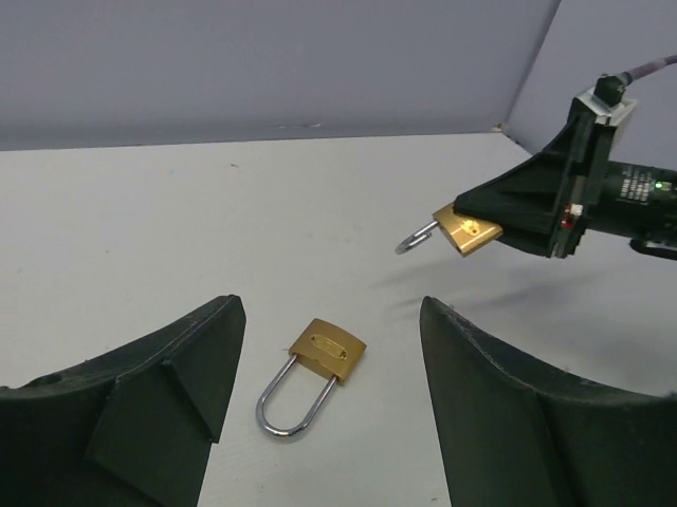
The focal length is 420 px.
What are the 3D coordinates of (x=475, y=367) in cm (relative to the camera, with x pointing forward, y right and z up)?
(8.5, 2.7, -2.2)

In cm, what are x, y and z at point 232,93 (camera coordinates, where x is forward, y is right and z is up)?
(64.8, -17.4, 25.8)

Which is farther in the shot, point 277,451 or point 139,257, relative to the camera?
point 139,257

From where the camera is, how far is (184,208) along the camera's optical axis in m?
0.506

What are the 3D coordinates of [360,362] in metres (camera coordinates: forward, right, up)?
(0.380, 0.016, -0.097)

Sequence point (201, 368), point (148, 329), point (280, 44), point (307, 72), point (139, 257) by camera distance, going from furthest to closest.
1. point (307, 72)
2. point (280, 44)
3. point (139, 257)
4. point (148, 329)
5. point (201, 368)

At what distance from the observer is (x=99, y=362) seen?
8.5cm

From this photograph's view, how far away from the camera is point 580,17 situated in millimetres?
732

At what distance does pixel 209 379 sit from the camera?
11.4 cm

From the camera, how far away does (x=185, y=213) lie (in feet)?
1.637

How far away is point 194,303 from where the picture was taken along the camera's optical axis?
1.312 feet

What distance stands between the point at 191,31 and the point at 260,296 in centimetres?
40.1

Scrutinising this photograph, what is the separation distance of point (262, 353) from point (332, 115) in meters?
0.512

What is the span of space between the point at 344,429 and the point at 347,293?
152mm

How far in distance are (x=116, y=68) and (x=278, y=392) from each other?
1.650 ft

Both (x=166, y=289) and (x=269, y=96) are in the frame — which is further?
(x=269, y=96)

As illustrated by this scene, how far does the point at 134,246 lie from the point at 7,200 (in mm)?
168

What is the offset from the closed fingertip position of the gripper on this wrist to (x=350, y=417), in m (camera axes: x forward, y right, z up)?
(0.190, 0.011, -0.115)

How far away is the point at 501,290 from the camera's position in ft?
1.599

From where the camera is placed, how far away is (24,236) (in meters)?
0.429

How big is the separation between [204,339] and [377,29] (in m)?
0.687

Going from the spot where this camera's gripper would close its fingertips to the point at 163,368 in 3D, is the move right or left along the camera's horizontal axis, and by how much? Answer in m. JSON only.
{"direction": "left", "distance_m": 0.033}

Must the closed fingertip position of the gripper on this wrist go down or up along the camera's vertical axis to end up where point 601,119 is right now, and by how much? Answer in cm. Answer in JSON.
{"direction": "up", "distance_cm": 12.2}

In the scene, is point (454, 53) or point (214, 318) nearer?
point (214, 318)

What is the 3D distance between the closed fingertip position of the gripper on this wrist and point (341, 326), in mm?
265

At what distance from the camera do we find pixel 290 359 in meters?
0.363

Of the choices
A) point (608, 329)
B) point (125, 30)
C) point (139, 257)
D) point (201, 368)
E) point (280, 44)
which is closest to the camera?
point (201, 368)
